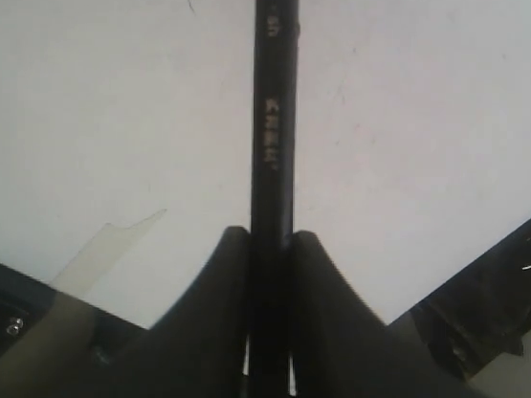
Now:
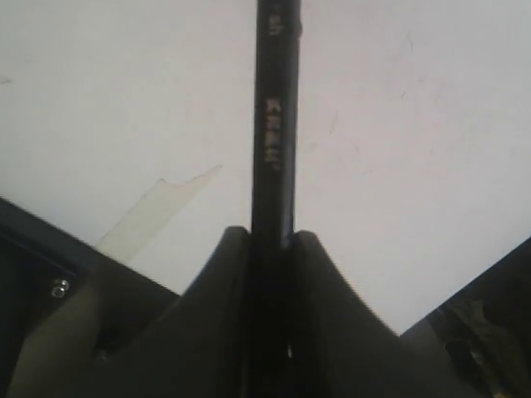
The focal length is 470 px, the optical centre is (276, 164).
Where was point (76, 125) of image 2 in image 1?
[20, 178]
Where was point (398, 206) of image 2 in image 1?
[344, 238]
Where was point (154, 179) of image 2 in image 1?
[101, 223]
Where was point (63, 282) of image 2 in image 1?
[18, 320]
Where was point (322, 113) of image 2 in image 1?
hidden
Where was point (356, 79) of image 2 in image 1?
hidden
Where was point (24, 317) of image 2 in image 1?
out of view
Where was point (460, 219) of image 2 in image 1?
[407, 248]
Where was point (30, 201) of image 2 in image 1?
out of view
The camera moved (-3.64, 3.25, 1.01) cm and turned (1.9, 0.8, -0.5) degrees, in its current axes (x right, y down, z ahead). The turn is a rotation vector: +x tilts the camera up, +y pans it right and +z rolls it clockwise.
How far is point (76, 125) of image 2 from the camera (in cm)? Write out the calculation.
Same point in image 1: (20, 178)
Lens distortion: small
With the camera's turn undone = (20, 178) rotated by (-1.9, -0.8, 0.5) degrees = (11, 192)
Parallax in y = 192 - 125 = 67 px
Pixels from centre = 192 - 164 = 28 px
Depth = (focal length * move down - pixels from centre * move ahead) / parallax = (470 * 3.25 - 28 * 1.01) / 67 = (1527.5 - 28.28) / 67 = 1499.22 / 67 = 22.4 cm
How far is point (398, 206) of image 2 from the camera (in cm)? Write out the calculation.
Same point in image 1: (344, 238)
Lens distortion: small
With the camera's turn undone = (344, 238) rotated by (-1.9, -0.8, 0.5) degrees = (337, 254)
Parallax in x = 337 - 398 = -61 px
Pixels from centre = 337 - 276 = 61 px
Depth = (focal length * move right - pixels from centre * move ahead) / parallax = (470 * (-3.64) - 61 * 1.01) / (-61) = (-1710.8 - 61.61) / (-61) = -1772.41 / (-61) = 29.1 cm
